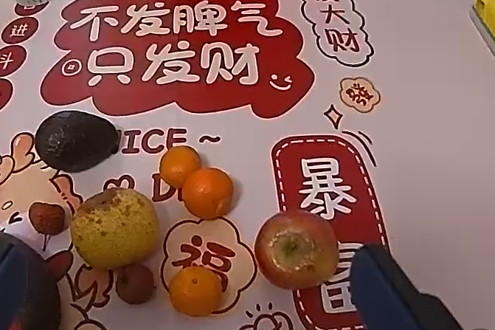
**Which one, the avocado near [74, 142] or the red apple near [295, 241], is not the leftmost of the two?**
the red apple

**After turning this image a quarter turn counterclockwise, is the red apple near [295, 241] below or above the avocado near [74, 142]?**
above

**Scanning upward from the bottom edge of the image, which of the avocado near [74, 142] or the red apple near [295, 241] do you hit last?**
the avocado

